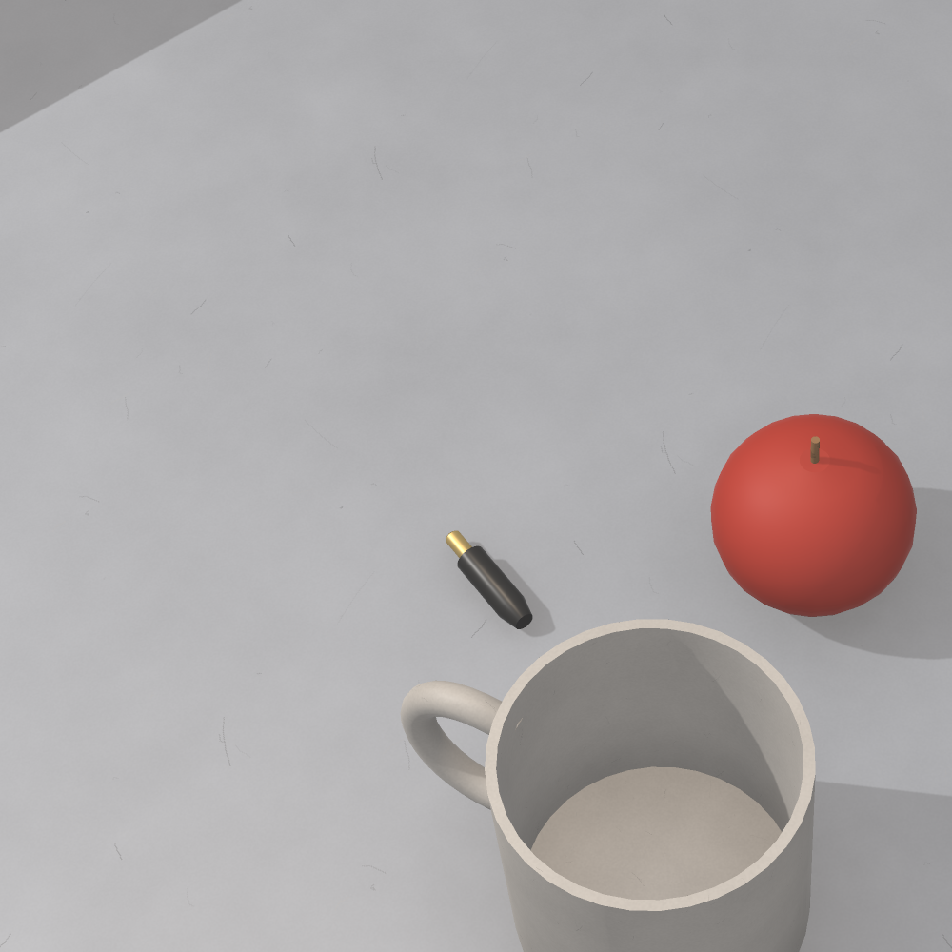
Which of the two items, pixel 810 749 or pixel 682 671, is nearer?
pixel 810 749

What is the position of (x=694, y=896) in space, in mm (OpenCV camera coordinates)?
(54, 105, 556)

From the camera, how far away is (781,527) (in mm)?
656

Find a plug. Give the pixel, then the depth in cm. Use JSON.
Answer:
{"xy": [490, 582], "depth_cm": 70.4}

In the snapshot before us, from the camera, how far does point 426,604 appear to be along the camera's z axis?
71.3cm

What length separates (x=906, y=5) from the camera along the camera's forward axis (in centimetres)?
85.0

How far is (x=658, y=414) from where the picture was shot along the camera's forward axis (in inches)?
29.46

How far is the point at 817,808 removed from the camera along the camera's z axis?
65.7 cm

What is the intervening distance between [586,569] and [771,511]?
0.260 feet

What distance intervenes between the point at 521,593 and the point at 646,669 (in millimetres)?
91

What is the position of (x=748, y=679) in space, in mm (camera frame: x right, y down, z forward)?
(74, 55, 603)

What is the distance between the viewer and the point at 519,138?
0.83 metres

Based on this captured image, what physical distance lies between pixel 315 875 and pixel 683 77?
1.134 ft

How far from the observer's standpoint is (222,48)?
87.6 centimetres

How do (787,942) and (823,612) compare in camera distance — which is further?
(823,612)

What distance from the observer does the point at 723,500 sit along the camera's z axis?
0.67 metres

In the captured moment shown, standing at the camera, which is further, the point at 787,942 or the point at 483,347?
the point at 483,347

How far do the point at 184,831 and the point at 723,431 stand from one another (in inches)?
8.66
